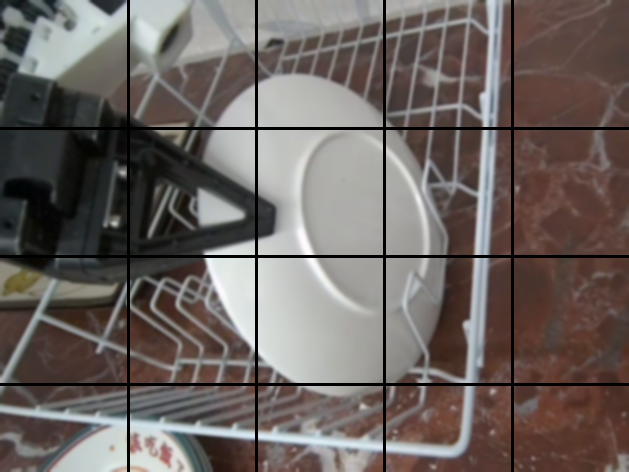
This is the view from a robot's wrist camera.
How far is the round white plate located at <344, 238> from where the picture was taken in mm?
The distance from the camera to the round white plate located at <344, 238> is 286 millimetres.

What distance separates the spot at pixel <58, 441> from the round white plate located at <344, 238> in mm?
Taking depth into account, the spot at pixel <58, 441> and the round white plate located at <344, 238> are 371 millimetres apart.

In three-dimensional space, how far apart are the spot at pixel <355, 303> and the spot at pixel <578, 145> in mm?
The spot at pixel <355, 303> and the spot at pixel <578, 145> sit about 237 millimetres from each other.

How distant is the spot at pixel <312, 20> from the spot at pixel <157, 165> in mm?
Going straight from the spot at pixel <157, 165> to the spot at pixel <312, 20> covers 466 millimetres.

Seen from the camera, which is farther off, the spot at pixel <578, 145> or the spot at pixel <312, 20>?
Of the spot at pixel <578, 145> and the spot at pixel <312, 20>, the more distant from the viewpoint is the spot at pixel <312, 20>.

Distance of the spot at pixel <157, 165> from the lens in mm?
From the viewpoint of this photo, the spot at pixel <157, 165> is 249 millimetres away.

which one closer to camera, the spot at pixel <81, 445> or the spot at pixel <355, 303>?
From the camera's viewpoint, the closer of the spot at pixel <81, 445> and the spot at pixel <355, 303> is the spot at pixel <355, 303>.

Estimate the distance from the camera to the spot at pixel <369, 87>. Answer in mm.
Measured from the camera, the spot at pixel <369, 87> is 516 millimetres away.

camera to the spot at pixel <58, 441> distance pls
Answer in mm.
In camera coordinates, the spot at pixel <58, 441> has a depth of 500 millimetres.

